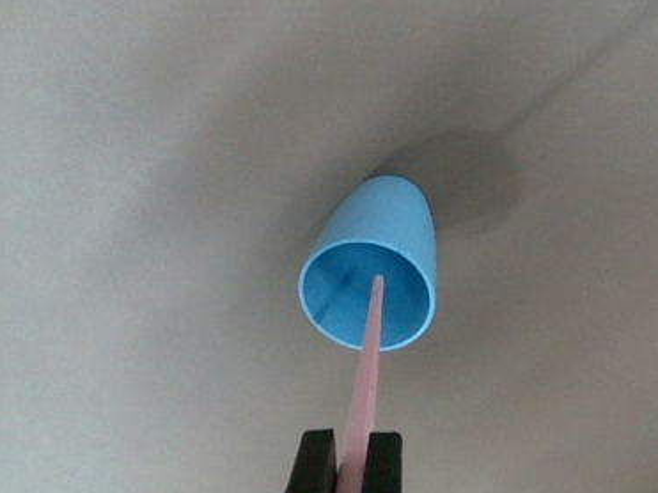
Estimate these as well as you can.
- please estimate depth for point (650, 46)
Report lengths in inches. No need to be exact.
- 15 in.
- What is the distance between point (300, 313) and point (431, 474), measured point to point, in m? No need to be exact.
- 0.20 m.
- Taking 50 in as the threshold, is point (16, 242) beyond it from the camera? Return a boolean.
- False
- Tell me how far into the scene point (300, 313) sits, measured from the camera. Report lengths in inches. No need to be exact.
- 20 in.
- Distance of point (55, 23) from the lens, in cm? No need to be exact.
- 43 cm.
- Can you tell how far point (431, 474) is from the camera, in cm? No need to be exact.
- 59 cm.
